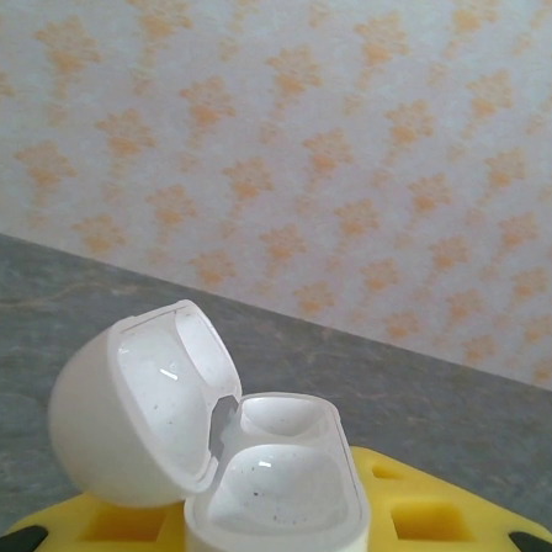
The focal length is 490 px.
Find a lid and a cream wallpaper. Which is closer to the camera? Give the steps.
Lid: pixel (144, 401), depth ≈ 6.2 cm
Cream wallpaper: pixel (420, 175), depth ≈ 57.9 cm
Depths: 6.2 < 57.9
Answer: lid
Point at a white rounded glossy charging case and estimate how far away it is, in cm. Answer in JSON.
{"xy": [155, 425], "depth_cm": 6.2}
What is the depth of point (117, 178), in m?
0.542
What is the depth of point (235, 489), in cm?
6.6
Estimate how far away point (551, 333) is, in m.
0.745
